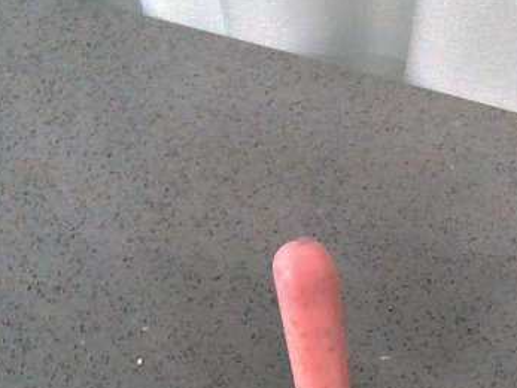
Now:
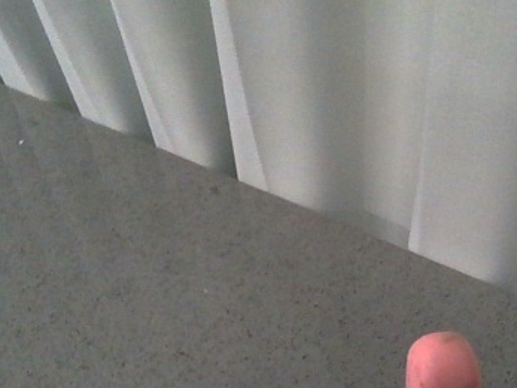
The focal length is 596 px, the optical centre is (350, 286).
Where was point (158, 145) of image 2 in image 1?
out of view
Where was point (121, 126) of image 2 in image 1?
out of view
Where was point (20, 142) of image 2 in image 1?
out of view
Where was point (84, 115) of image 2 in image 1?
out of view
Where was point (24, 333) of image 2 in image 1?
out of view
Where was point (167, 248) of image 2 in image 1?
out of view
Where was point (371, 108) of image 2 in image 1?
out of view
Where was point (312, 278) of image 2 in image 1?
out of view
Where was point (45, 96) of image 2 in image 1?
out of view
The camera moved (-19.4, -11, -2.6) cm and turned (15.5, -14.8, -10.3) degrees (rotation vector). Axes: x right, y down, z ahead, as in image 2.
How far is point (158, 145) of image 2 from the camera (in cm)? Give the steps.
Match in image 1: out of view, so can't triangulate
Estimated depth: about 68.5 cm
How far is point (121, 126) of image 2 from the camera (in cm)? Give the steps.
Match in image 1: out of view, so can't triangulate
Estimated depth: about 72.0 cm
